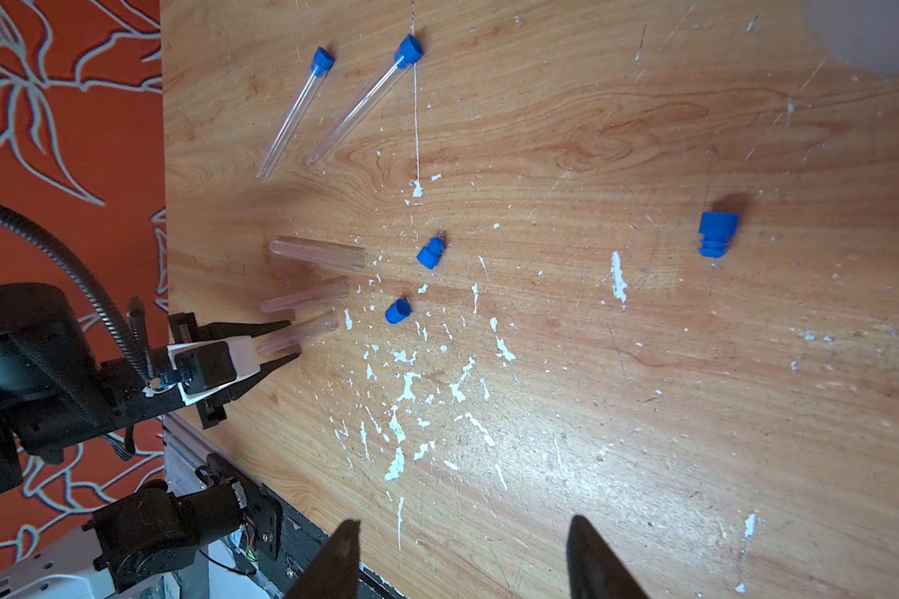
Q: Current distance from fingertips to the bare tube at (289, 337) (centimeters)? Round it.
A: Roughly 37 cm.
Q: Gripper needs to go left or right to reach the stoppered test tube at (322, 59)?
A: Left.
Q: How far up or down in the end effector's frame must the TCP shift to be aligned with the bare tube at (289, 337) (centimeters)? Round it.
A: 11 cm down.
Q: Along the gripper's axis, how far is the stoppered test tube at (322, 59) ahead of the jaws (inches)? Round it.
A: Roughly 14 in.
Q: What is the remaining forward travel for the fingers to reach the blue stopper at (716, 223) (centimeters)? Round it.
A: Roughly 13 cm.
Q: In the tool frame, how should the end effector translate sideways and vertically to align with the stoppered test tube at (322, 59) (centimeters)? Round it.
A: 14 cm left, 14 cm up.
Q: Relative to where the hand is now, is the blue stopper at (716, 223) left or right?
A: Right.
